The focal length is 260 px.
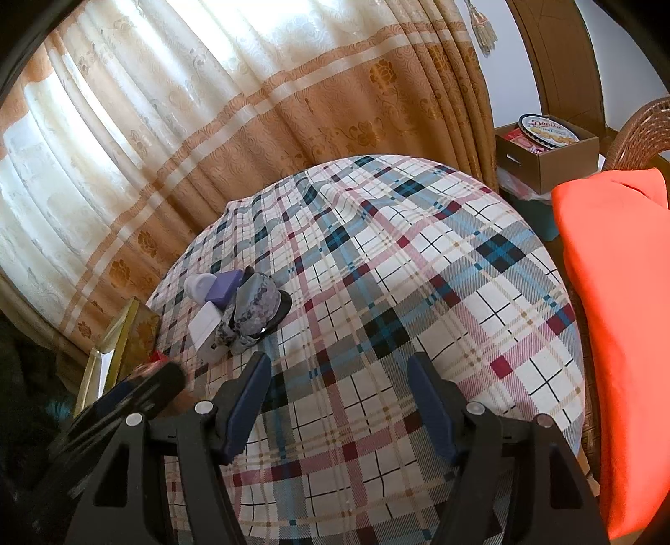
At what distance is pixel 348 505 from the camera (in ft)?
0.278

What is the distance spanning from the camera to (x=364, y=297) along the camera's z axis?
0.537ft

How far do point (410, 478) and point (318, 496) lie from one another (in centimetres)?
4.7

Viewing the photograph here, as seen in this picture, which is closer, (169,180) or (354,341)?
(354,341)

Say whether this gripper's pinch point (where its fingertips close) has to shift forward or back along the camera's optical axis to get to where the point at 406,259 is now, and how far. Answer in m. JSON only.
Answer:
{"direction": "forward", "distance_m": 0.033}

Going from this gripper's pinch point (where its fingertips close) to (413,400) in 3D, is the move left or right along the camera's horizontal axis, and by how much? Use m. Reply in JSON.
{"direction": "right", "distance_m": 0.033}

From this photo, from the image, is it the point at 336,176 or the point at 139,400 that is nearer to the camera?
the point at 139,400

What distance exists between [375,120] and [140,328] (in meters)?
0.689

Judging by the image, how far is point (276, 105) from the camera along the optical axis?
45.7cm

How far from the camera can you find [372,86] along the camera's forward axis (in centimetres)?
52.2

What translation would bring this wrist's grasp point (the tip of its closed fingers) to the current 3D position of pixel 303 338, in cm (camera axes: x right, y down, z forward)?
(-2.4, -0.3, 4.2)

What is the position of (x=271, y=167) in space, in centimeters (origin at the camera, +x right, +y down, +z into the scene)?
(-14.9, -27.5, 52.3)

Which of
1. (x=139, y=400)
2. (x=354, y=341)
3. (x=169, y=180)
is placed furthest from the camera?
(x=169, y=180)

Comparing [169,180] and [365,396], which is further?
[169,180]

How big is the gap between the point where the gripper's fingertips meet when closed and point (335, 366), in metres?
0.017

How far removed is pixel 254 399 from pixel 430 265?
4.71 inches

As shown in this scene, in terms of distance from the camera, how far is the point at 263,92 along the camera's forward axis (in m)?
0.434

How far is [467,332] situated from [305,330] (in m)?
0.106

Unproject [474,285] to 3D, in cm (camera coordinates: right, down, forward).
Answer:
(7.3, -0.2, 12.3)

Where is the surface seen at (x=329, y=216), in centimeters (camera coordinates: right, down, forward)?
(-0.8, -7.3, 25.1)

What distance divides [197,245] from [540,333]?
1.565 feet

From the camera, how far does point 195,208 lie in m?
0.558

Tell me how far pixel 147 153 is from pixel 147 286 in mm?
442

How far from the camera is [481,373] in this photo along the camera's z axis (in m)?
0.095

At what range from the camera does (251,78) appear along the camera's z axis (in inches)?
15.91

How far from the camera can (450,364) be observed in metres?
0.106

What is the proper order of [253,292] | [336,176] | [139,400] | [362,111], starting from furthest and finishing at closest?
1. [362,111]
2. [336,176]
3. [253,292]
4. [139,400]
